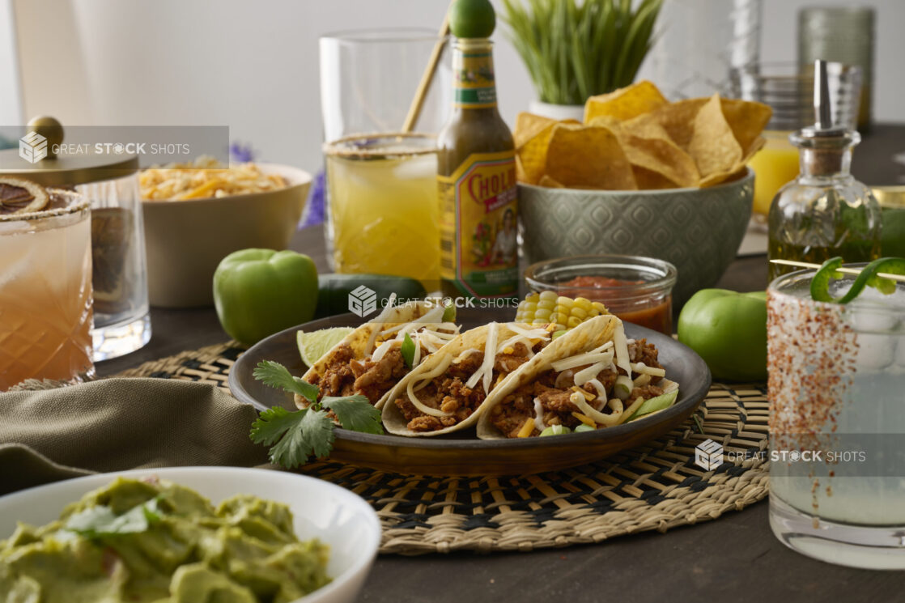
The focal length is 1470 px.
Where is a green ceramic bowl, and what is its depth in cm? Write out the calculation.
Position in the image: (642, 227)
Edges: (520, 220), (743, 231)
Span in the image = sqrt((743 - 520)^2 + (231 - 220)^2) = 223 px
True span: about 15.0 cm
Depth = focal length * true span / span in the image = 1470 * 15.0 / 223 = 98.9 cm
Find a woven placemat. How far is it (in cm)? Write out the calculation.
Position in the image: (547, 496)
Edges: (122, 374), (765, 491)
Span in the image = sqrt((765 - 122)^2 + (491 - 374)^2) = 654 px
True span: about 32.3 cm
Depth = focal length * true span / span in the image = 1470 * 32.3 / 654 = 72.6 cm
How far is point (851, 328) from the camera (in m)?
0.64
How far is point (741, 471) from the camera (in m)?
0.74
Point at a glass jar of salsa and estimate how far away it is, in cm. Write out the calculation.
Position in the image: (613, 284)
Edges: (528, 266), (672, 299)
Span in the image = sqrt((672 - 528)^2 + (299 - 266)^2) = 148 px
True span: about 9.2 cm
Depth = focal length * true span / span in the image = 1470 * 9.2 / 148 = 91.4 cm
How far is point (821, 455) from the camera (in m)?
0.66
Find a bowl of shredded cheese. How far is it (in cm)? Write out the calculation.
Position in the image: (213, 221)
Edges: (147, 261), (301, 170)
Span in the image = sqrt((301 - 147)^2 + (261 - 170)^2) = 179 px
True span: about 12.7 cm
Depth = focal length * true span / span in the image = 1470 * 12.7 / 179 = 104.3 cm
